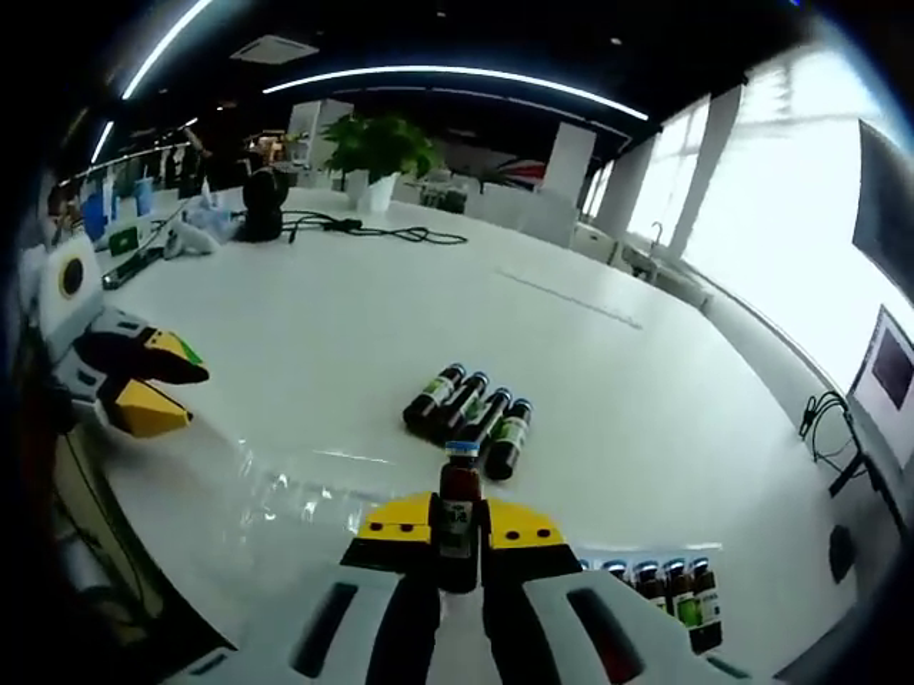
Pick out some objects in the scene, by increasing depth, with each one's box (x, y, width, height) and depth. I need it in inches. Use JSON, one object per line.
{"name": "black object", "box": [484, 398, 49, 83], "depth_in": 7.2}
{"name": "black object", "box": [403, 364, 63, 71], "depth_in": 7.4}
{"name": "black object", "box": [456, 387, 55, 67], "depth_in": 7.4}
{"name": "black object", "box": [430, 372, 58, 72], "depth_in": 7.4}
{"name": "black object", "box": [234, 167, 54, 76], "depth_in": 15.1}
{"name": "black cable", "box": [283, 211, 185, 34], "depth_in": 22.4}
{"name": "green potted plant", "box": [323, 114, 115, 99], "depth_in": 25.9}

